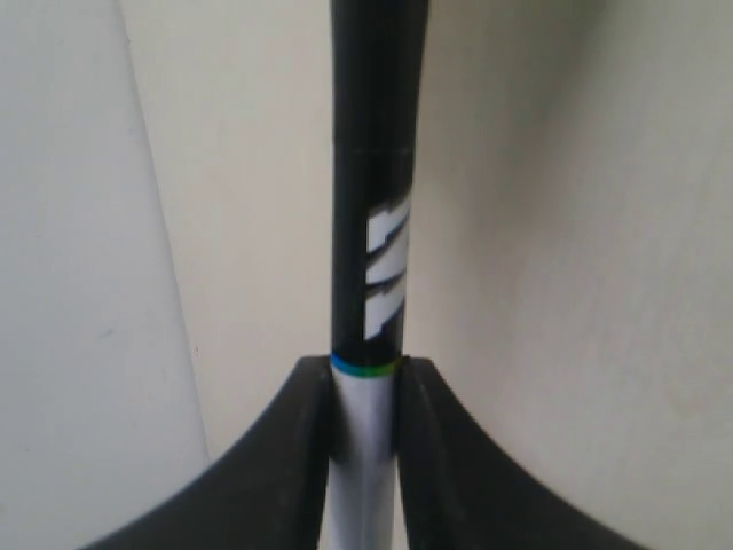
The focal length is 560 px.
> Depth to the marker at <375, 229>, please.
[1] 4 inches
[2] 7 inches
[1]
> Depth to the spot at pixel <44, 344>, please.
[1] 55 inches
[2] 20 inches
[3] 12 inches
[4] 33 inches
[3]
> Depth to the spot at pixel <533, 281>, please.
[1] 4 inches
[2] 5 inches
[2]
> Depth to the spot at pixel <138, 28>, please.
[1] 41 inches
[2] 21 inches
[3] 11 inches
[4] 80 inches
[3]
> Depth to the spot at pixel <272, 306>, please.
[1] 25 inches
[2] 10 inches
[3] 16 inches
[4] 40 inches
[2]
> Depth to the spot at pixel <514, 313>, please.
6 inches
